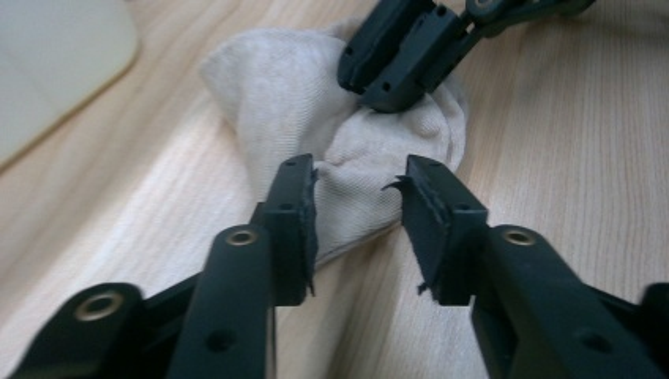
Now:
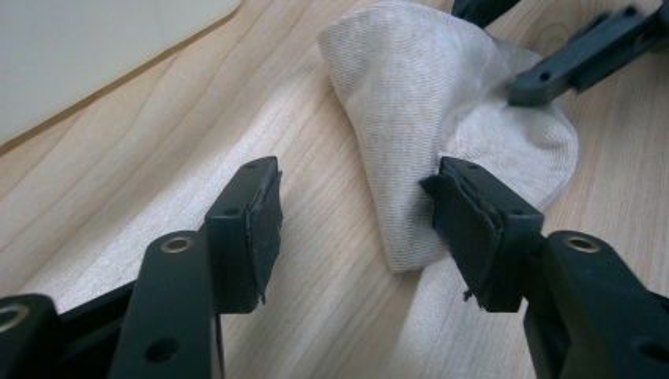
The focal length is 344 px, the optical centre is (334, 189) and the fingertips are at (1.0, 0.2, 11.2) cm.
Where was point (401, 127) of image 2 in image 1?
[266, 143]
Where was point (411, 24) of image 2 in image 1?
[269, 48]
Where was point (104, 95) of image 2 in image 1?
[8, 170]
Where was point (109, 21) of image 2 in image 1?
out of view
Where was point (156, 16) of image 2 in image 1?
[36, 88]
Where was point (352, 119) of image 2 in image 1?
[240, 143]
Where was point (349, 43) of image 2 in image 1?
[222, 76]
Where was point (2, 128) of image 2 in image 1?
out of view
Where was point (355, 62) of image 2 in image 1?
[232, 91]
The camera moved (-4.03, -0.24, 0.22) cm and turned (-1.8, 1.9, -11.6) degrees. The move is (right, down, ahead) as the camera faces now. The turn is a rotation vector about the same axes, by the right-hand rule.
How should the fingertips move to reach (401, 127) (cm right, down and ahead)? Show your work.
In image 1: (266, 143)
Lens distortion: small
With the camera's turn undone = (266, 143) rotated by (1.8, -1.9, 11.6) degrees = (266, 118)
Parallax in x = 266 − 401 = -135 px
Pixels from centre = 266 − 334 = -68 px
Depth = (focal length × move right − pixels from centre × move ahead) ÷ parallax = (344 × (-4.03) − (-68) × 0.22) ÷ (-135) = (-1386.32 − (-14.96)) ÷ (-135) = -1371.36 ÷ (-135) = 10.2 cm
Right of the camera = (x − centre x) × depth ÷ focal length = (401 − 334) × 10.2 ÷ 344 = 2.0 cm
Down from the camera = (y − centre y) × depth ÷ focal length = (127 − 189) × 10.2 ÷ 344 = -1.8 cm
Offset = (right, down, depth) − fingertips = (2.0, -1.8, 10.2) − (1.0, 0.2, 11.2) = (1.0, -2.0, -1.0) cm
Between the fingers? no
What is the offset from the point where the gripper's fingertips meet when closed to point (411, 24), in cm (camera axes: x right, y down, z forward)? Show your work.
In image 1: (269, 48)
Lens distortion: small
With the camera's turn undone = (269, 48) rotated by (1.8, -1.9, 11.6) degrees = (288, 23)
Parallax in x = 288 − 411 = -123 px
Pixels from centre = 288 − 334 = -46 px
Depth = (focal length × move right − pixels from centre × move ahead) ÷ parallax = (344 × (-4.03) − (-46) × 0.22) ÷ (-123) = (-1386.32 − (-10.12)) ÷ (-123) = -1376.2 ÷ (-123) = 11.2 cm
Right of the camera = (x − centre x) × depth ÷ focal length = (411 − 334) × 11.2 ÷ 344 = 2.5 cm
Down from the camera = (y − centre y) × depth ÷ focal length = (24 − 189) × 11.2 ÷ 344 = -5.4 cm
Offset = (right, down, depth) − fingertips = (2.5, -5.4, 11.2) − (1.0, 0.2, 11.2) = (1.5, -5.6, 0.0) cm
Between the fingers? no
